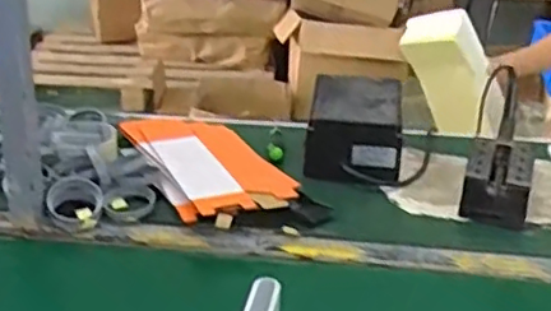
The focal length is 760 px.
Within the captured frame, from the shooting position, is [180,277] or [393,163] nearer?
[180,277]

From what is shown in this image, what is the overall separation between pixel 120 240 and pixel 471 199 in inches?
15.04

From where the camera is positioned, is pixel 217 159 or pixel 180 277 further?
pixel 217 159

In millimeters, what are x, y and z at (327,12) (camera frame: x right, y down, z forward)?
(188, -529, 2810)

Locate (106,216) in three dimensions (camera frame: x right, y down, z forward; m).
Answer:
(-0.185, 0.066, 0.823)

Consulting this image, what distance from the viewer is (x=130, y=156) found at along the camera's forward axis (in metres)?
0.923

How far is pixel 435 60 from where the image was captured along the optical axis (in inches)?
52.19

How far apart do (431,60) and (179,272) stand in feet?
2.331

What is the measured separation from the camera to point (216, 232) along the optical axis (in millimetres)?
812

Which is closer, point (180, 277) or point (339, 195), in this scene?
point (180, 277)

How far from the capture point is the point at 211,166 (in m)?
0.911

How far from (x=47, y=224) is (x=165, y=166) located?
0.160 metres

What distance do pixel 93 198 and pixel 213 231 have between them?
0.500 feet

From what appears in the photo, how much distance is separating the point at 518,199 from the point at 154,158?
41.5 centimetres

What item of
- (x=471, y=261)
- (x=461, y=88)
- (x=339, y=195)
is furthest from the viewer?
(x=461, y=88)

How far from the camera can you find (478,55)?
4.364 ft

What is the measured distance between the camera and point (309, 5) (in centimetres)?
281.5

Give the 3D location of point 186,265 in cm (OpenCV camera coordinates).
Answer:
(-9.3, 11.5, 79.1)

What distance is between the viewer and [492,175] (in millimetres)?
852

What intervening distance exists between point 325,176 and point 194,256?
21.6 cm

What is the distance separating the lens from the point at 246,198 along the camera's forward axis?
831 mm

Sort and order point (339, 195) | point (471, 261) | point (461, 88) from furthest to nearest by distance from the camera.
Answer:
point (461, 88), point (339, 195), point (471, 261)

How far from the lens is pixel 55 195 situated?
0.832 meters
